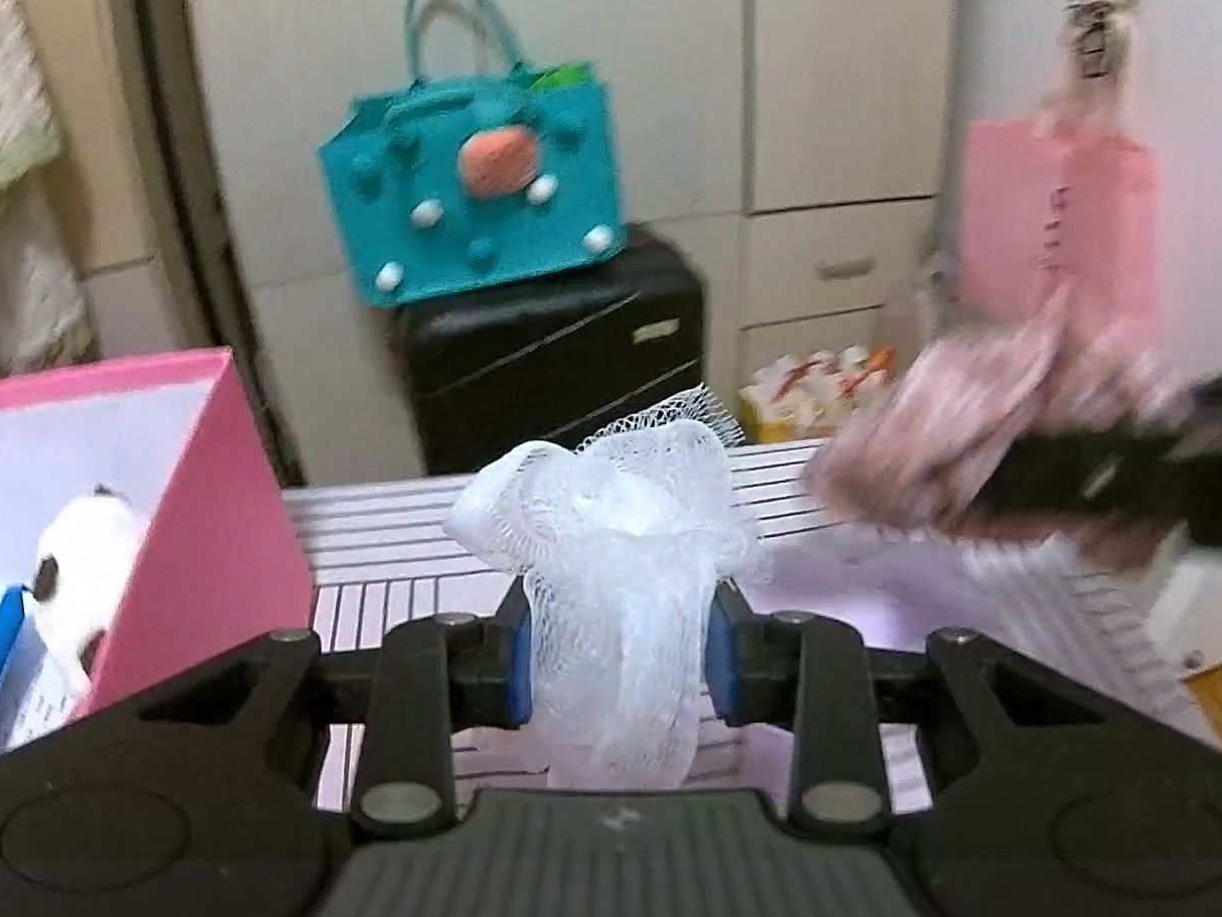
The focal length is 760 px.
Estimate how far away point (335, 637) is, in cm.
25.8
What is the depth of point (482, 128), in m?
0.682
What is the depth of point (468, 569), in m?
0.288
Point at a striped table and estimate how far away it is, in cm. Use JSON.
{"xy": [388, 534], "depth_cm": 30.3}
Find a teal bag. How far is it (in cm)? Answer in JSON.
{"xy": [479, 191], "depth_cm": 69.9}
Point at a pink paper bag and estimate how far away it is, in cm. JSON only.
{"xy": [1063, 222], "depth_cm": 73.7}
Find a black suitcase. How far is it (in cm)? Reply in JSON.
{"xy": [559, 363], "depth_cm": 80.4}
